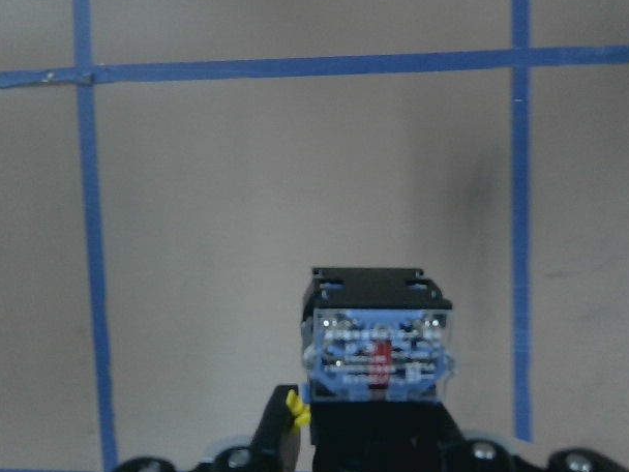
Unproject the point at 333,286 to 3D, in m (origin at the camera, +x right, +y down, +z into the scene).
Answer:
(0.005, 0.013, 0.129)

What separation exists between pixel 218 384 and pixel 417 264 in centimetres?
13.6

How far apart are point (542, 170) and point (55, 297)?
0.290m

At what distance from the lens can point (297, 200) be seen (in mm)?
273

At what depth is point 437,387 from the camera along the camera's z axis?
0.393 feet

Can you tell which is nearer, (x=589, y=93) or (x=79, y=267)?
(x=589, y=93)

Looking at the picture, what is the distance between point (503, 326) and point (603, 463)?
17.3cm

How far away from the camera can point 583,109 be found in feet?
0.861

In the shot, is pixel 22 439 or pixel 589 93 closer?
pixel 589 93

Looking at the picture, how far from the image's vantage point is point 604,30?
25.9 centimetres

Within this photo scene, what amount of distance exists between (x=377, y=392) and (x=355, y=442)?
15 mm

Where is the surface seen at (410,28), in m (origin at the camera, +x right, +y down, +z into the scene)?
(0.053, -0.114, 0.264)

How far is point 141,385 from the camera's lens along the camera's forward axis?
11.22 inches

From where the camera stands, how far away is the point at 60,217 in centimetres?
28.1

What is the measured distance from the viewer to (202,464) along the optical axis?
0.110m

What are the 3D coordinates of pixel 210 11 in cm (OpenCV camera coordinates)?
(-5.8, -12.5, 26.9)

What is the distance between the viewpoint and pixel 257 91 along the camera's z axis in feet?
0.888

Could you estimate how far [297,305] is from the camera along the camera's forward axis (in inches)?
10.90

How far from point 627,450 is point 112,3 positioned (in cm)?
38.9

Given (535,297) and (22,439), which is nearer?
(535,297)

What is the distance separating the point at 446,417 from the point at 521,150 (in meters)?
0.184
